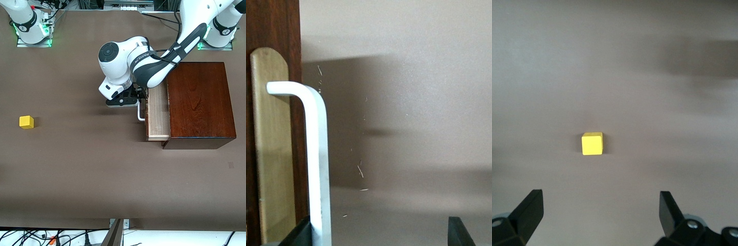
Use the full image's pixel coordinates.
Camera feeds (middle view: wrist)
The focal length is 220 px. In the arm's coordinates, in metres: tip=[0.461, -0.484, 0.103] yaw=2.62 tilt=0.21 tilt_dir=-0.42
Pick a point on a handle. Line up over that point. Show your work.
Handle: at (319, 170)
Going straight down, the gripper lands at: (408, 178)
Offset right in the image ≈ -0.027 m
Offset up in the image ≈ 0.048 m
Image right, in the arm's axes = (cos(yaw), sin(yaw)) = (cos(2.62), sin(2.62)) = (-0.867, 0.498)
Image up, in the arm's axes = (-sin(yaw), cos(yaw)) = (-0.498, -0.867)
Move = offset right × image right + offset up × image up = -0.027 × (-0.867, 0.498) + 0.048 × (-0.498, -0.867) = (0.000, -0.055) m
Target = tip + move = (0.461, -0.484) + (0.000, -0.055) = (0.461, -0.539) m
Distance to move = √(0.000² + (-0.055)²) = 0.055 m
Lined up before moving (within 0.02 m)? 0.055 ≥ 0.02, so no
